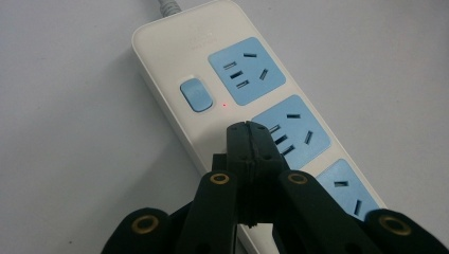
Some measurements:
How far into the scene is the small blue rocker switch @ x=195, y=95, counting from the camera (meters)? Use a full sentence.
Looking through the camera, the small blue rocker switch @ x=195, y=95 is about 0.119 meters away.

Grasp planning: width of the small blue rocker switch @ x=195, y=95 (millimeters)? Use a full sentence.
The width of the small blue rocker switch @ x=195, y=95 is 12 millimeters.

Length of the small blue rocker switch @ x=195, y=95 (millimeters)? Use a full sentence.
Measured end to end, the small blue rocker switch @ x=195, y=95 is approximately 18 millimeters.

